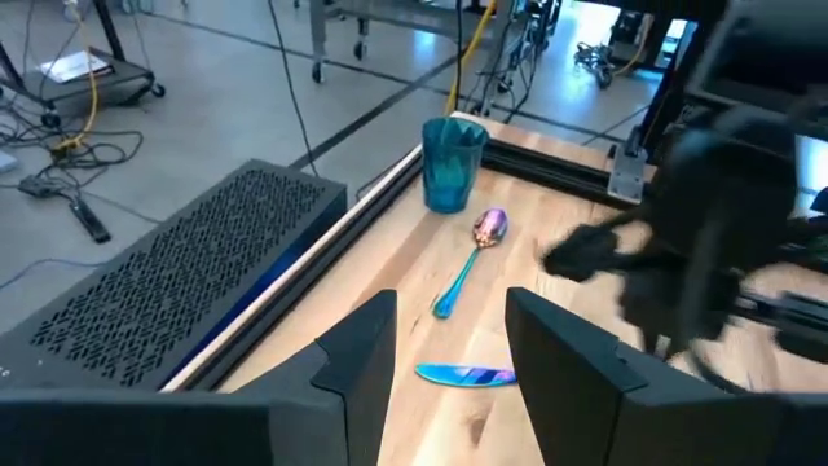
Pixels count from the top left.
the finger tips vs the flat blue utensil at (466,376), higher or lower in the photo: Higher
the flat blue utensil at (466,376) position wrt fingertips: Right 3.7 cm, down 21.1 cm and forward 24.1 cm
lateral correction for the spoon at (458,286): Right
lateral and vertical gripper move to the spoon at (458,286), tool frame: Right 3.7 cm and down 16.9 cm
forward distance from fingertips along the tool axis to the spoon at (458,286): 34.9 cm
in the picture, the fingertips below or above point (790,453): Above
